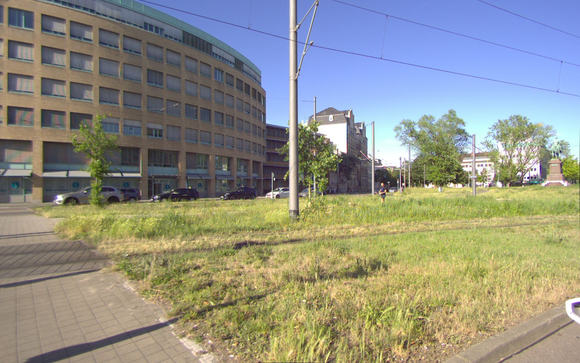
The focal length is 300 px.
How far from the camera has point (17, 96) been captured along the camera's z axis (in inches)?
1299

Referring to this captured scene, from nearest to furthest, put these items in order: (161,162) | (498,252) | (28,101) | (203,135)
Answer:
(498,252) → (28,101) → (161,162) → (203,135)

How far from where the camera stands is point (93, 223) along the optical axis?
8837 millimetres

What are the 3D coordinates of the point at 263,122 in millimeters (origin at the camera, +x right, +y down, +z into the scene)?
(-6356, -13051, 65969)

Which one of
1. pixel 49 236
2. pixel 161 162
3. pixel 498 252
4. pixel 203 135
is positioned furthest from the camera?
pixel 203 135

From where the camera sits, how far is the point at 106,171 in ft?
59.1

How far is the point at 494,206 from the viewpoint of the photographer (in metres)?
15.2

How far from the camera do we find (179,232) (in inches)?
333

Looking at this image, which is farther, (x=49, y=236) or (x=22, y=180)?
(x=22, y=180)

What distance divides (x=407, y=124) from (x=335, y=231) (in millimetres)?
76011

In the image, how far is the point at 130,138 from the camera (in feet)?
129

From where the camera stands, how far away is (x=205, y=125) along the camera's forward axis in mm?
47848

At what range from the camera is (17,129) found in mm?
32928

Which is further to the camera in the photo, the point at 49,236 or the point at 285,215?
the point at 285,215

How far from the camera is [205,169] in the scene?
160ft

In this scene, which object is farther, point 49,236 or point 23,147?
point 23,147

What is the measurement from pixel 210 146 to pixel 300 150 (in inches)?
1436

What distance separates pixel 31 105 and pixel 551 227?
45777 mm

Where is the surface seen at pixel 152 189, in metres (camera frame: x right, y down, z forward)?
(-19.74, 0.79, 41.94)

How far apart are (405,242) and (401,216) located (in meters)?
5.93

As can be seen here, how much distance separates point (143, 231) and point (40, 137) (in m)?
36.0

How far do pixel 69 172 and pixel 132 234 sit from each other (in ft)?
115

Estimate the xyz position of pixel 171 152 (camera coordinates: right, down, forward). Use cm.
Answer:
(-1788, -450, 4389)
